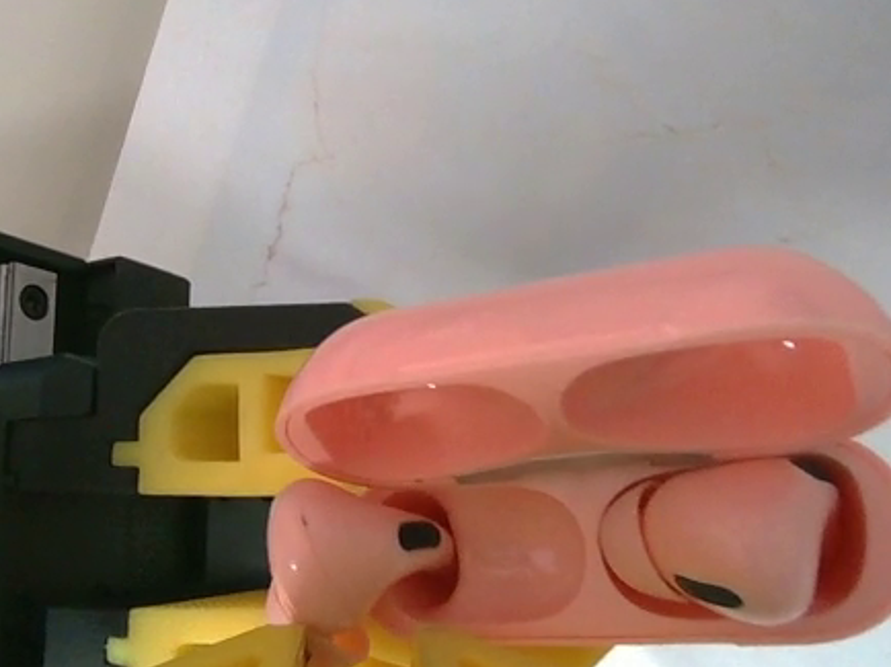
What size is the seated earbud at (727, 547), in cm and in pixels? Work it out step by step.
Physical size ~ 1.6 cm
Opposite edges: (712, 611), (749, 461)
Size in the image = sqrt((749 - 712)**2 + (611 - 461)**2) = 154 px
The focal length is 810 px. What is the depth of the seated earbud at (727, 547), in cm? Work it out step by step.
Distance = focal length * physical size / size in the image = 810 * 1.6 / 154 = 8.4 cm
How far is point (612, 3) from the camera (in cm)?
26.9
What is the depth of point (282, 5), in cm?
41.4
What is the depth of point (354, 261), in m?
0.353
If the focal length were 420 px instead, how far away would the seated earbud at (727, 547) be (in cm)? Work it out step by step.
Distance = focal length * physical size / size in the image = 420 * 1.6 / 154 = 4.4 cm
